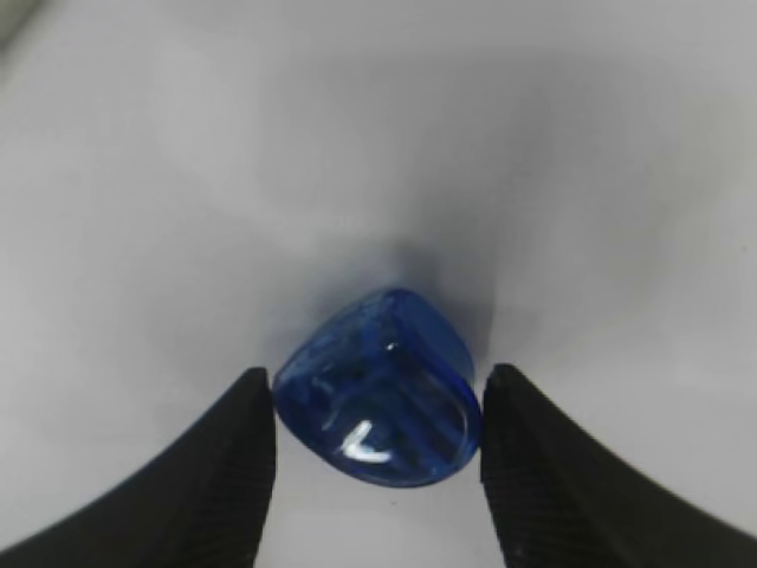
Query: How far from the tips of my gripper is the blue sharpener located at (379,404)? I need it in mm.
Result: 6 millimeters
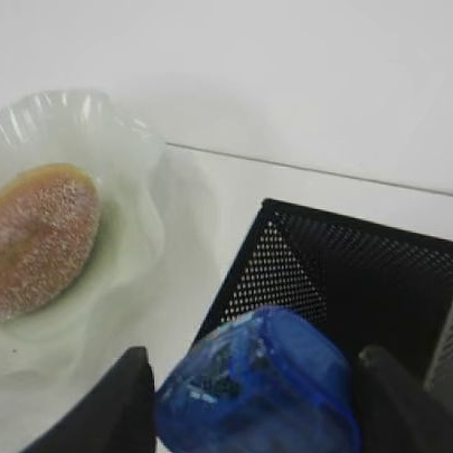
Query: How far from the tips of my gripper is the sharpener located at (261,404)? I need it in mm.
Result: 18 millimeters
